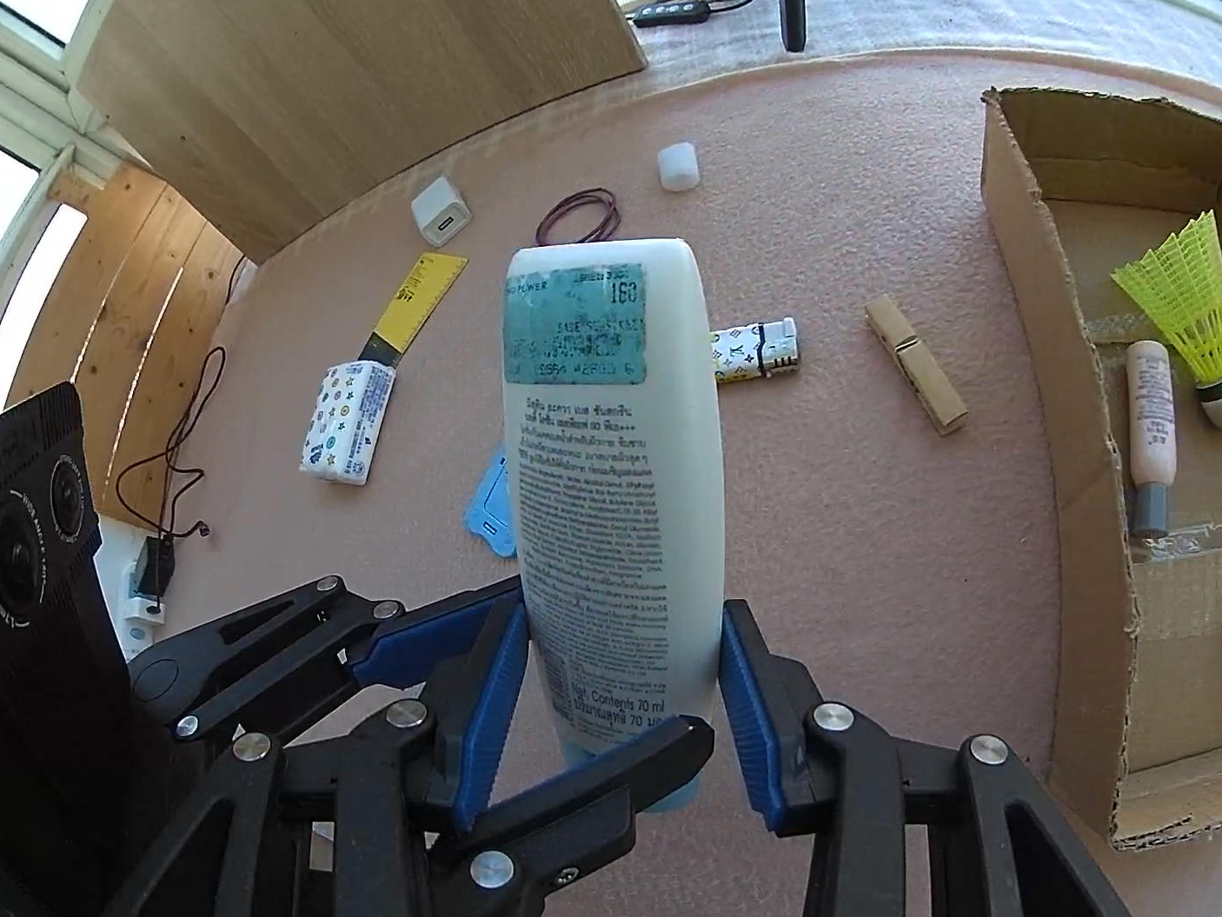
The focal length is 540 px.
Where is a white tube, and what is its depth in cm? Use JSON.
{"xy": [613, 430], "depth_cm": 8.8}
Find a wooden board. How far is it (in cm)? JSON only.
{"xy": [178, 348], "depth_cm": 51.9}
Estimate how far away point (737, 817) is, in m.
0.168
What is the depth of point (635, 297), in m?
0.081
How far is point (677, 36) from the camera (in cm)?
31.7
